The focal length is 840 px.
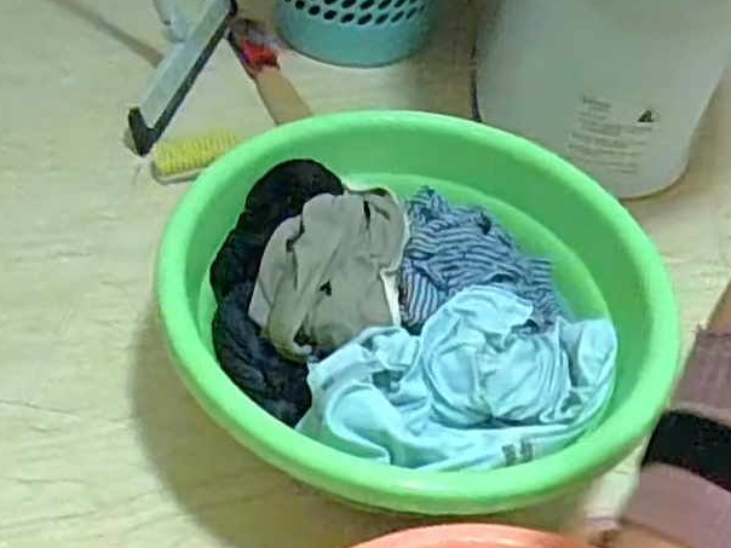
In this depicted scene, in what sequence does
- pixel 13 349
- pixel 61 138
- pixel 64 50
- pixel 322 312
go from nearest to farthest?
pixel 322 312, pixel 13 349, pixel 61 138, pixel 64 50

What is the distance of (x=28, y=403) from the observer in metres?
0.639

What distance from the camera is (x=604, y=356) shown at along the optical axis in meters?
0.589

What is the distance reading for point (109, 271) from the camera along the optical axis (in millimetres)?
731

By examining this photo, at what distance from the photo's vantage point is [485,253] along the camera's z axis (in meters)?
0.656

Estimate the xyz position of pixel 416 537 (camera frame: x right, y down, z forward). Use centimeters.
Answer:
(2.9, 14.8, 47.3)

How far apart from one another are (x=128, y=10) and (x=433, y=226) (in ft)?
1.889

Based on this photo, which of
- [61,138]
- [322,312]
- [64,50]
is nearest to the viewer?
[322,312]

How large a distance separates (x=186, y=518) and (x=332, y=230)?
0.758 feet

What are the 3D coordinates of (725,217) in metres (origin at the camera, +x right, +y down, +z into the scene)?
(0.366, -0.058, 0.868)

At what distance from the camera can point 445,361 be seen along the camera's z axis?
0.573 metres

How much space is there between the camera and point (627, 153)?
857 mm

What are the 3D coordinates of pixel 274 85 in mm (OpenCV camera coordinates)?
(-103, -213, 940)

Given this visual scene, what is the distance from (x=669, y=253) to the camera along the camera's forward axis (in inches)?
32.36

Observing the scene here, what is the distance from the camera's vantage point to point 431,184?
728 millimetres

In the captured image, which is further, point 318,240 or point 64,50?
point 64,50

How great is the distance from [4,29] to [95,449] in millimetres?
598

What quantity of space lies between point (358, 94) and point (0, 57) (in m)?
0.412

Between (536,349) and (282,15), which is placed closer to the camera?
(536,349)

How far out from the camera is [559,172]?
2.287ft

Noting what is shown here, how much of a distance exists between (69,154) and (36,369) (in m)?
0.259

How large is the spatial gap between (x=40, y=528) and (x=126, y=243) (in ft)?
0.894

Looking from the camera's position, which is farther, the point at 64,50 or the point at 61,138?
the point at 64,50
